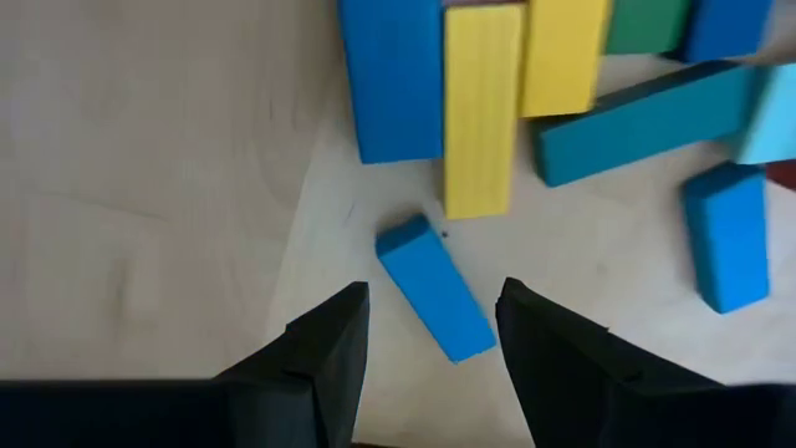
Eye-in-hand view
**Question:** What's the distance between the larger blue block at x=388, y=76 and the yellow block at x=480, y=106? (Unit: mm)
**Answer:** 31

**Question:** nearer the camera? the short blue block at x=434, y=289 or the yellow block at x=480, y=106
**Answer:** yellow block

**Question:** Quick one: is the short blue block at x=434, y=289 under 40 millimeters wide?
**Answer:** Yes

